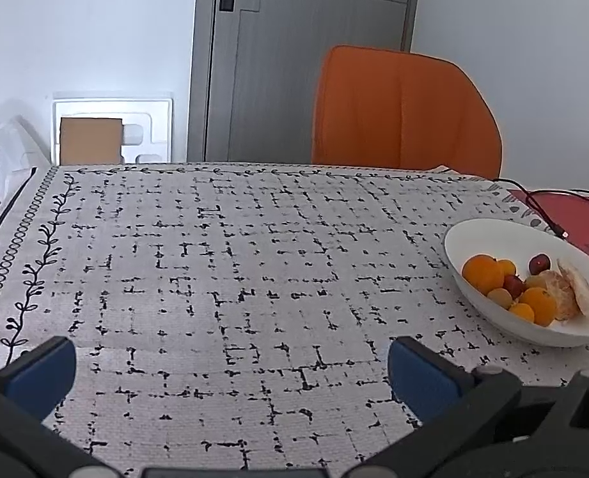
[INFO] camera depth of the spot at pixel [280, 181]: 60.7 cm
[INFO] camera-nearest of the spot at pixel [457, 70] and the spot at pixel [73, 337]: the spot at pixel [73, 337]
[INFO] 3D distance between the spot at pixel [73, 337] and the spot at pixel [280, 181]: 36.1 cm
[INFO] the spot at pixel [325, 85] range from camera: 84.7 cm
